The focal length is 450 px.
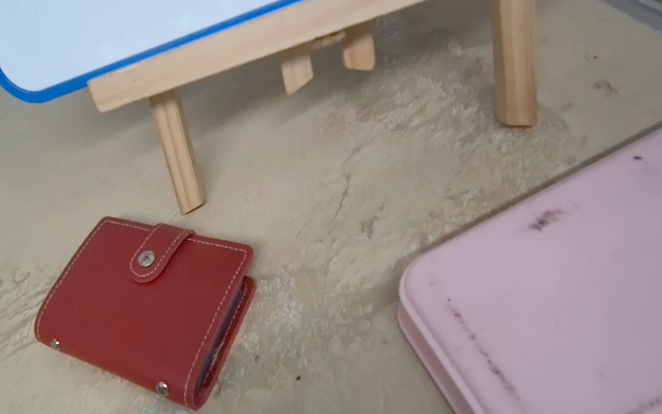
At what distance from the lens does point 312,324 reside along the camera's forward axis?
21.9 cm

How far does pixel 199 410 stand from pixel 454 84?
0.23 meters

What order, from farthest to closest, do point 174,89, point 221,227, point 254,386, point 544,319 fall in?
point 221,227, point 174,89, point 254,386, point 544,319

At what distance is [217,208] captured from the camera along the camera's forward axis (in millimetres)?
269

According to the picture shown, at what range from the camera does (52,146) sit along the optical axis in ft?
1.09

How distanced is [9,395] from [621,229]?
29.2 centimetres

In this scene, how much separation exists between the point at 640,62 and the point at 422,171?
0.12m

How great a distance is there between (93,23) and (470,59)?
0.22 metres

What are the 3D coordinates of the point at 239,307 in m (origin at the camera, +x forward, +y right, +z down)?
(0.224, -0.046, 0.048)

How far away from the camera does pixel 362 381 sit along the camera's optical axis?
201mm

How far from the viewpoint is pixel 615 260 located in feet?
0.62

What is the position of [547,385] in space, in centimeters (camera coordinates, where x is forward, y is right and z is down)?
(16.6, 6.9, 5.6)

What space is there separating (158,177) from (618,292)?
0.24 metres

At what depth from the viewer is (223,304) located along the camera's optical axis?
211 mm

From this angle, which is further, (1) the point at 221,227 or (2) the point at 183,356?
(1) the point at 221,227

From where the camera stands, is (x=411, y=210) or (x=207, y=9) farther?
(x=411, y=210)

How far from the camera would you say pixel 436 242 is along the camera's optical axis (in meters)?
0.24

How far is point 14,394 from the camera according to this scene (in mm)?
210

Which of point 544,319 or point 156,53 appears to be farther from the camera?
point 156,53

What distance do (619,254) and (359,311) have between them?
0.319 feet

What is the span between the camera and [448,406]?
0.19m

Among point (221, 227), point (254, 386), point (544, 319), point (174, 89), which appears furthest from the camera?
point (221, 227)

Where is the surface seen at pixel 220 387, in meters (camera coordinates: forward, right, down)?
(0.204, -0.052, 0.080)
